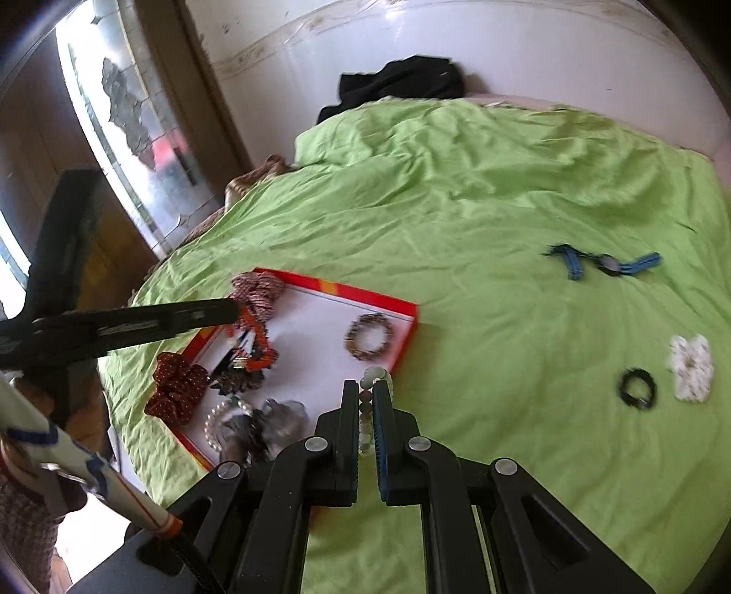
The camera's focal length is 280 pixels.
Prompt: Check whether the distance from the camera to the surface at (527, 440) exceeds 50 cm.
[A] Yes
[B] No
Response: [B]

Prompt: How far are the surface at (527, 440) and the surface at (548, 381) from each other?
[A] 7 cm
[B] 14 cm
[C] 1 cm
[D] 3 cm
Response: [A]

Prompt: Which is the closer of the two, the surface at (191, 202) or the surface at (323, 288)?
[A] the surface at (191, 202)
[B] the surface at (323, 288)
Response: [B]

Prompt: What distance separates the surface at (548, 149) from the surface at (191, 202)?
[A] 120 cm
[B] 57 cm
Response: [A]

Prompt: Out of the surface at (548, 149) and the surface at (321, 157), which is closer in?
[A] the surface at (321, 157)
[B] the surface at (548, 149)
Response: [B]

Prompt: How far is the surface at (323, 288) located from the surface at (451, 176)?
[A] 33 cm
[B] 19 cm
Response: [A]

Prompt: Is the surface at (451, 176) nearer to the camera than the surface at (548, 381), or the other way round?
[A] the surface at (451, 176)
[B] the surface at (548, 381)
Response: [B]

